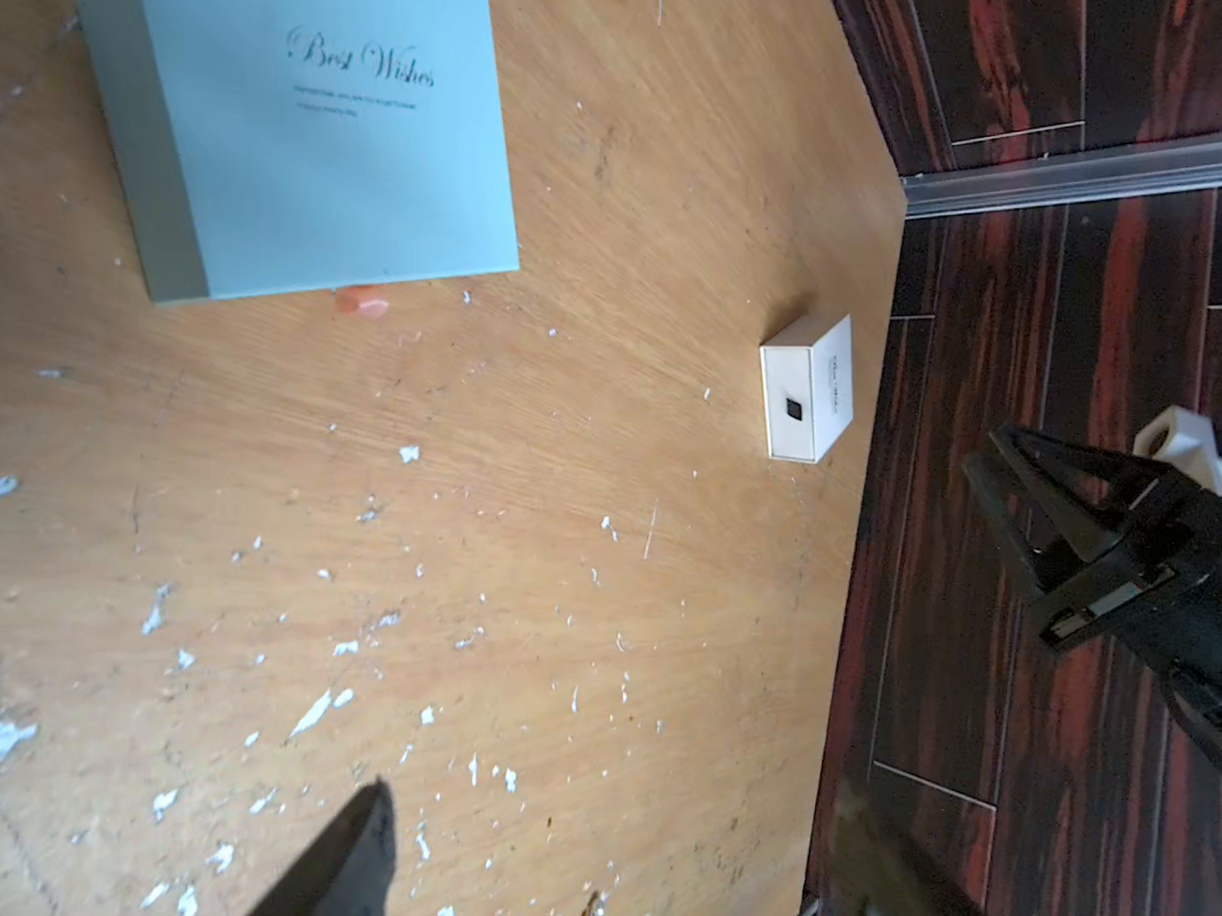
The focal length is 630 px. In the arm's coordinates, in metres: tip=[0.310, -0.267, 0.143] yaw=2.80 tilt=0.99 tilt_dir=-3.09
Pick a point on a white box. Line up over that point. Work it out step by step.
White box: pixel (807, 358)
Going straight down, the gripper lands at: (192, 607)
Offset right in the image ≈ 0.368 m
Offset up in the image ≈ 0.060 m
Image right, in the arm's axes = (cos(yaw), sin(yaw)) = (cos(2.80), sin(2.80)) = (-0.942, 0.335)
Image up, in the arm's axes = (-sin(yaw), cos(yaw)) = (-0.335, -0.942)
Move = offset right · image right + offset up · image up = 0.368 · (-0.942, 0.335) + 0.060 · (-0.335, -0.942) = (-0.367, 0.067) m
New position = tip + move = (0.310, -0.267) + (-0.367, 0.067) = (-0.057, -0.200) m
Distance to move = √((-0.367)² + 0.067²) = 0.373 m
Lined up already (within 0.02 m)? 0.373 ≥ 0.02, so no
